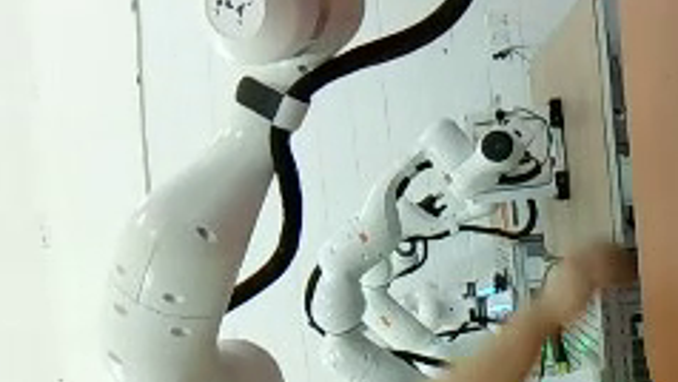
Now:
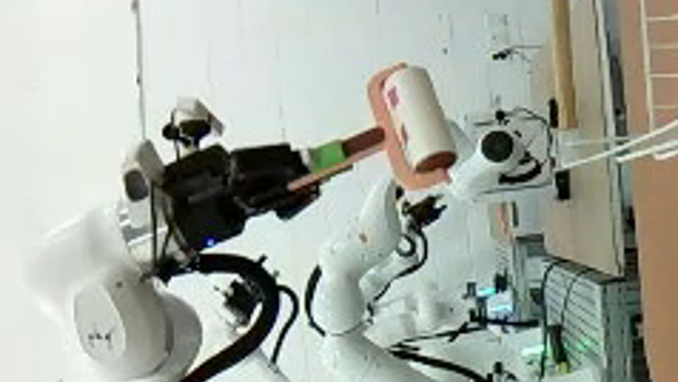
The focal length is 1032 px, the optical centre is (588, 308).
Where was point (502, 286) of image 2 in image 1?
[502, 286]
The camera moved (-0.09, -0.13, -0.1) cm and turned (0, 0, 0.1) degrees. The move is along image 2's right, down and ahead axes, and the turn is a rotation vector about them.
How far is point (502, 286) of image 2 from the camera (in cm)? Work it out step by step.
In image 1: (502, 286)
Lens distortion: small
With the camera's turn undone = (502, 286) rotated by (0, 0, -0.1) degrees = (502, 286)
Parallax in x = 502 - 502 = 0 px, too small to triangulate
Depth by eye ≈ 369.3 cm
